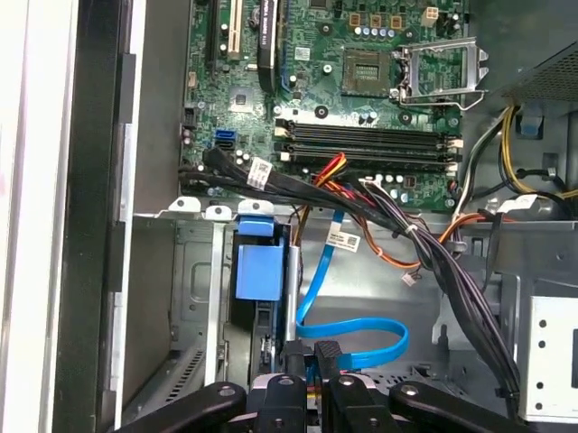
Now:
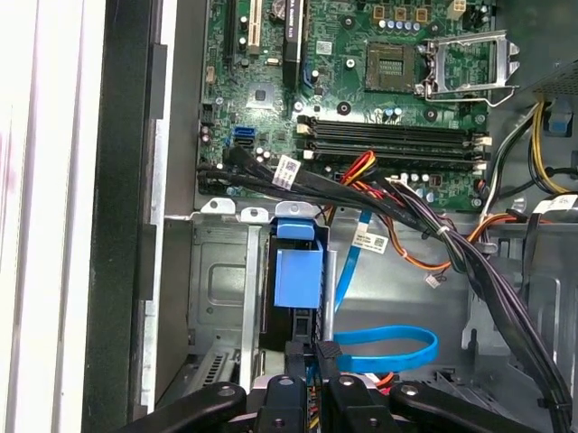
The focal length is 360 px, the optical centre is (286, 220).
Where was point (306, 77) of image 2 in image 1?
[284, 82]
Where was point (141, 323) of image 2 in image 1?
[110, 313]
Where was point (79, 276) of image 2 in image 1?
hidden
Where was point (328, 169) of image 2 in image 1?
[305, 170]
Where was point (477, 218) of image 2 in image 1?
[450, 218]
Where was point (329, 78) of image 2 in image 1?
[307, 82]
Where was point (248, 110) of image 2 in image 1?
[229, 114]
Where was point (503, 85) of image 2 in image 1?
[473, 89]
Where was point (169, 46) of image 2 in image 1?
[137, 55]
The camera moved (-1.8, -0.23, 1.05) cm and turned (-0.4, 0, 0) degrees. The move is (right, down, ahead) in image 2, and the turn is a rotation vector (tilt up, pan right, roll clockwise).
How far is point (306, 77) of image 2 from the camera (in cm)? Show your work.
Same point in image 1: (284, 82)
Lens distortion: small
With the camera's turn undone = (284, 82) rotated by (0.4, 0, 0) degrees = (284, 79)
Shift in x = 284 - 306 = -22 px
Pixels from centre = 284 - 286 = -2 px
Depth = (focal length * move right - pixels from centre * move ahead) / shift = (360 * (-1.8) - (-2) * 1.05) / (-22) = (-648 - (-2.1)) / (-22) = -645.9 / (-22) = 29.4 cm
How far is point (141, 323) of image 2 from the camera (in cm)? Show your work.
Same point in image 1: (110, 313)
Lens distortion: small
With the camera's turn undone = (110, 313) rotated by (0.4, 0, 0) degrees = (110, 310)
Shift in x = 110 - 141 = -31 px
Pixels from centre = 110 - 286 = -176 px
Depth = (focal length * move right - pixels from centre * move ahead) / shift = (360 * (-1.8) - (-176) * 1.05) / (-31) = (-648 - (-184.8)) / (-31) = -463.2 / (-31) = 14.9 cm
